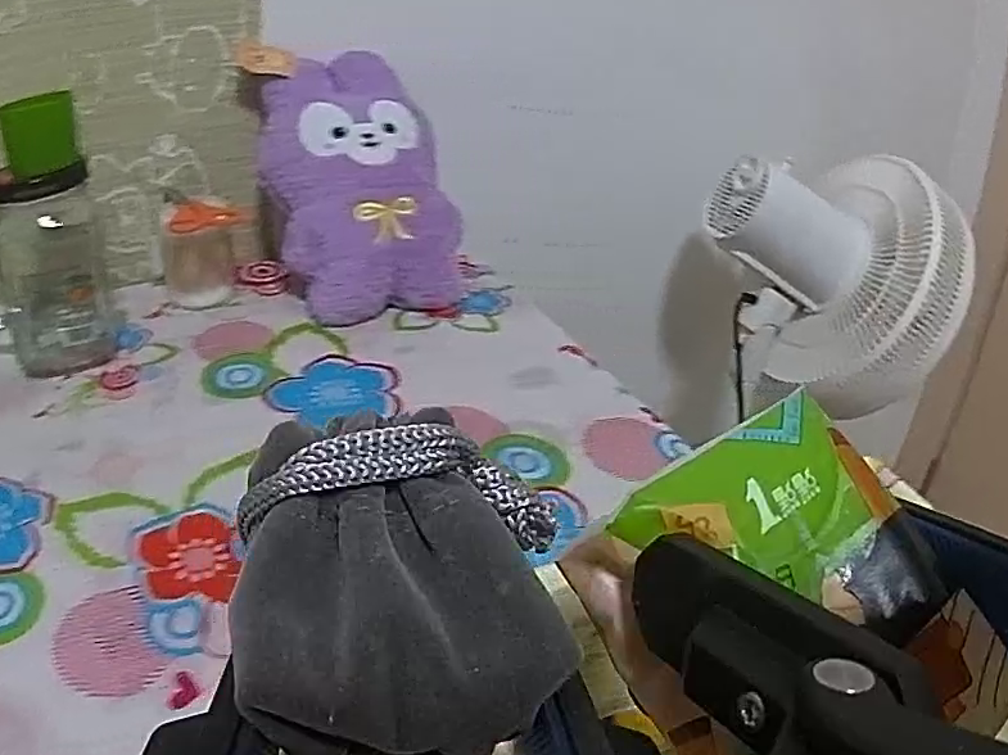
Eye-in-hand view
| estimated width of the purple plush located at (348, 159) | 0.118 m. |
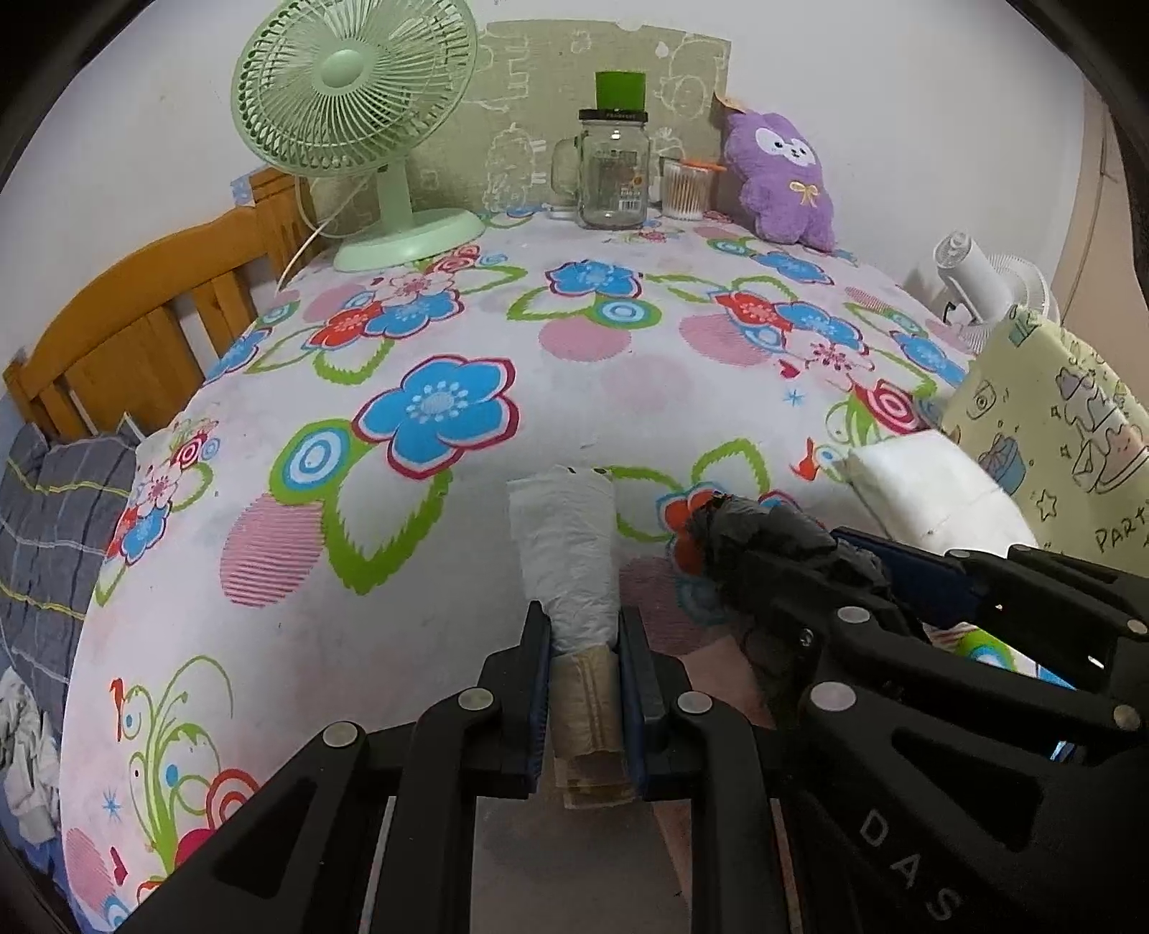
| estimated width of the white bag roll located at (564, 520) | 0.025 m. |
